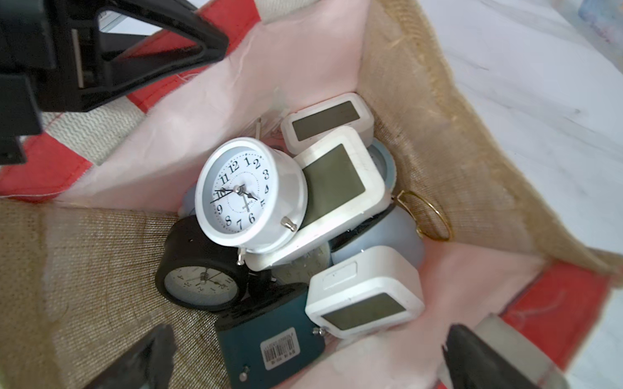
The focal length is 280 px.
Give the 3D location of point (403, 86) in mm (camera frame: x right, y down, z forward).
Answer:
(62, -68, 185)

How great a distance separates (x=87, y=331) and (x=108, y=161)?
10.2 cm

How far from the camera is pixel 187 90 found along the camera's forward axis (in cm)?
16.8

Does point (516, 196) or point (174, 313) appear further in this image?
point (174, 313)

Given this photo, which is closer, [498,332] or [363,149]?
[498,332]

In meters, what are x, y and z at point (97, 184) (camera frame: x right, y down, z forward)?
(-0.137, -0.006, 0.177)

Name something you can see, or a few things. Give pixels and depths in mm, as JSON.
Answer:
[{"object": "white round alarm clock", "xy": [247, 192], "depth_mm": 202}]

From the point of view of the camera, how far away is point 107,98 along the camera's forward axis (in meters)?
0.14

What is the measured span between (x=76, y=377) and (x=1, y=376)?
3.9 centimetres

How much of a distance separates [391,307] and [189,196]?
199mm

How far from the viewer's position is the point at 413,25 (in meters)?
0.14

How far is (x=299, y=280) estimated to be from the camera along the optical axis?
0.25m

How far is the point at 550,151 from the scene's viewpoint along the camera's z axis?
34.6 cm

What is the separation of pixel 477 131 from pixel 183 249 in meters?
0.23

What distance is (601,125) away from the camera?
34.6 centimetres

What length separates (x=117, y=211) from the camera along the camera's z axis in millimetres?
218

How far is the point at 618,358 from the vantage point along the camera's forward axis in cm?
31.6

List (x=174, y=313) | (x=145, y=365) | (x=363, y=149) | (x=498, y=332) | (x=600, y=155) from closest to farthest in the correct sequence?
(x=145, y=365) < (x=498, y=332) < (x=363, y=149) < (x=174, y=313) < (x=600, y=155)
